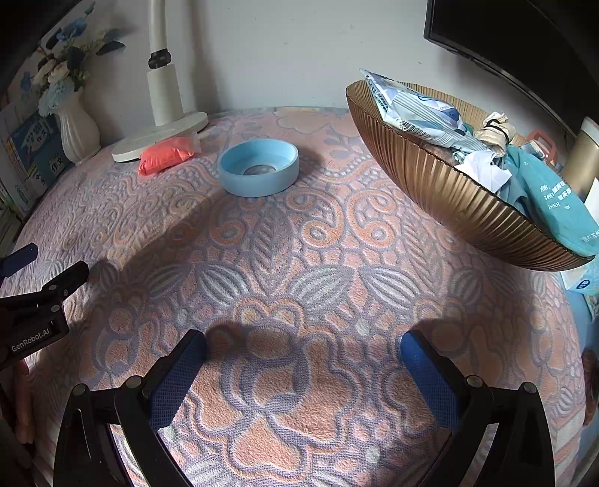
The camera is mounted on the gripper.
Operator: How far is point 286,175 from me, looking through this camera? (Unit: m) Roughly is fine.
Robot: around 0.16 m
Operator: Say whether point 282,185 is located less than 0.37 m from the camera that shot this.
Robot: yes
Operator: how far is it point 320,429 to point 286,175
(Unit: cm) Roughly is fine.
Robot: around 16 cm
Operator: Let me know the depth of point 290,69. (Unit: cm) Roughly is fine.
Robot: around 27 cm
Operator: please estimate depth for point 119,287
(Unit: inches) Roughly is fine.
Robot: around 5 in
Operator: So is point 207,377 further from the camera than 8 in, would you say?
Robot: no
